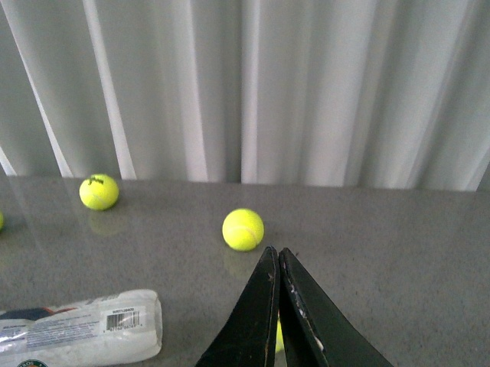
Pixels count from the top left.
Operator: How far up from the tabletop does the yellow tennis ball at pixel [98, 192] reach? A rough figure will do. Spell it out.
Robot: six centimetres
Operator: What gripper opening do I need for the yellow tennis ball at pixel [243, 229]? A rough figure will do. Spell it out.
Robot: seven centimetres
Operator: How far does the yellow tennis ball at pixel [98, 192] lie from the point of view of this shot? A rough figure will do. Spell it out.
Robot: fifty-seven centimetres
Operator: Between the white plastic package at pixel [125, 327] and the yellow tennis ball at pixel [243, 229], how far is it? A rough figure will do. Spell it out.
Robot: twenty-two centimetres
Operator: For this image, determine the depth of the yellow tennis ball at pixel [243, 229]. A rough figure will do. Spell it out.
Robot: forty-eight centimetres
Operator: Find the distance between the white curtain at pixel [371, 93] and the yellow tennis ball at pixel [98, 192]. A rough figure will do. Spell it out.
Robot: fifty-seven centimetres
